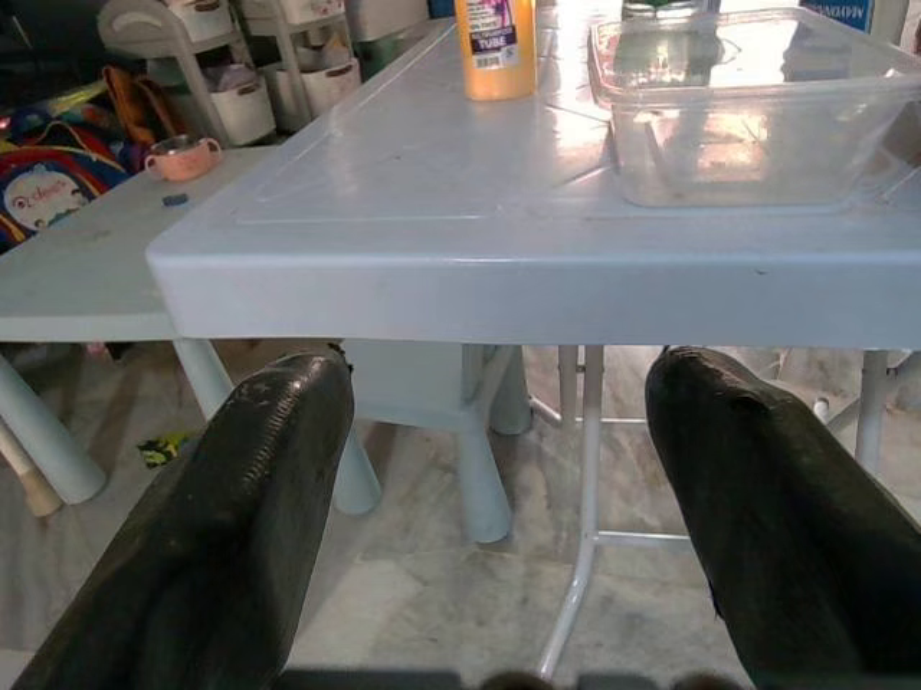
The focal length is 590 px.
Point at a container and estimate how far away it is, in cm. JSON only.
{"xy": [497, 32], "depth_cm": 40.5}
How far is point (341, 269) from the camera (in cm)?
25.1
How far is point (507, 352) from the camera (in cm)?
92.7
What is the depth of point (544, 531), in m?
0.954
